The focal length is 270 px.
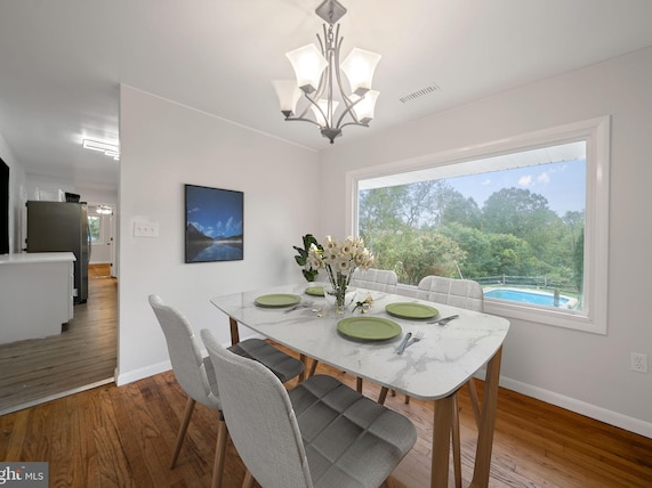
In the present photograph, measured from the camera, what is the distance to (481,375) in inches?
91.3

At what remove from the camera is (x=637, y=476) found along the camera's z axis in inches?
52.7

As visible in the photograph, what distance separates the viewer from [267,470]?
0.75 meters

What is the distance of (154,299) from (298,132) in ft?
8.20

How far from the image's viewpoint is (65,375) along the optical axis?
2.35m

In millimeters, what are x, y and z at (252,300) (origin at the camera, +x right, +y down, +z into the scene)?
(-460, 360, 1728)

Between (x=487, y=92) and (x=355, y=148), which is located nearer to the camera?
(x=487, y=92)

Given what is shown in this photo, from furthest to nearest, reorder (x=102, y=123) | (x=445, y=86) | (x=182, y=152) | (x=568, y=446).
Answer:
(x=102, y=123) → (x=182, y=152) → (x=445, y=86) → (x=568, y=446)

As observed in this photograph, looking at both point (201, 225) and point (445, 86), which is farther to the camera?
point (201, 225)

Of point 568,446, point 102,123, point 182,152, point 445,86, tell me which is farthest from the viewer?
point 102,123

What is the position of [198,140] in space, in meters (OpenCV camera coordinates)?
(-1.23, -1.00, 2.64)

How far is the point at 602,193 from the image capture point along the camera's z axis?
5.77ft

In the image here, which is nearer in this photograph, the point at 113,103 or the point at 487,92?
the point at 487,92

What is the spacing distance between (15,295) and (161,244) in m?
2.10

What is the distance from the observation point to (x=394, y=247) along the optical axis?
3.19 m

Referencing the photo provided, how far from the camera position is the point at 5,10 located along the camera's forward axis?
1.51m

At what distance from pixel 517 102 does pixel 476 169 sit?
60cm

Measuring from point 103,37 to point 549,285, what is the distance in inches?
141

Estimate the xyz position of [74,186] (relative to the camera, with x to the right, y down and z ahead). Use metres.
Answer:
(-5.88, -1.35, 6.51)

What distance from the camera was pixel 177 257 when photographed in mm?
2539

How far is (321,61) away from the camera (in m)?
1.37

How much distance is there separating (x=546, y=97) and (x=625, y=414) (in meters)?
2.24

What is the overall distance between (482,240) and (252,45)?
7.97 feet
